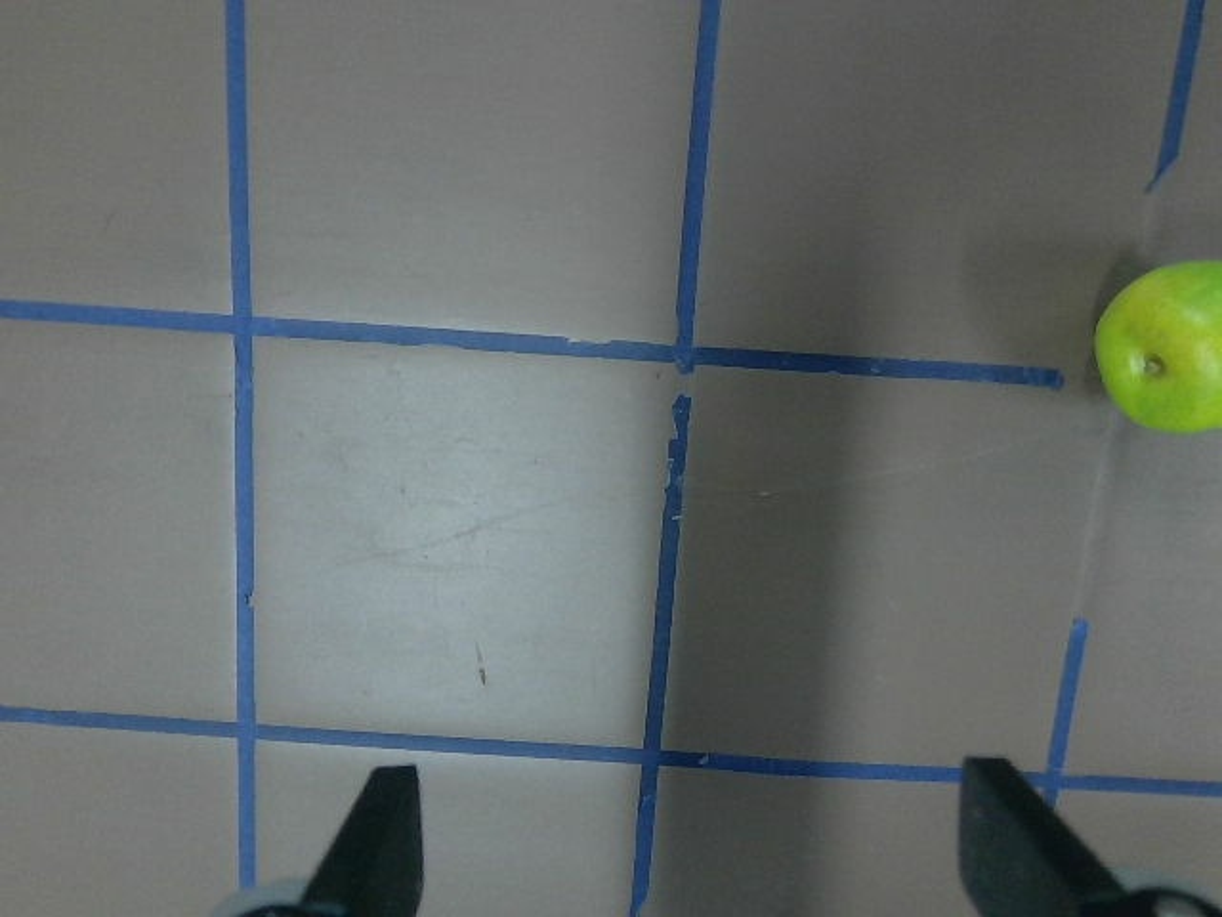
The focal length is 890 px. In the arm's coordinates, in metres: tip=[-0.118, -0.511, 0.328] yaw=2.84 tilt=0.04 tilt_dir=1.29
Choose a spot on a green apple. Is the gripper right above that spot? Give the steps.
Green apple: at (1159, 329)
Going straight down, the gripper lands at: (642, 471)
Error right in the picture ~ 0.244 m
Error up in the picture ~ 0.074 m
Picture right, in the arm's axes = (cos(yaw), sin(yaw)) = (cos(2.84), sin(2.84)) = (-0.955, 0.297)
Picture up, in the arm's axes = (-sin(yaw), cos(yaw)) = (-0.297, -0.955)
Move = error right * picture right + error up * picture up = 0.244 * (-0.955, 0.297) + 0.074 * (-0.297, -0.955) = (-0.255, 0.002) m
Goal = tip + move = (-0.118, -0.511) + (-0.255, 0.002) = (-0.373, -0.509) m
Length of the move = sqrt((-0.255)**2 + 0.002**2) = 0.255 m
Lined up (within 0.02 m)? 0.255 >= 0.02, so no
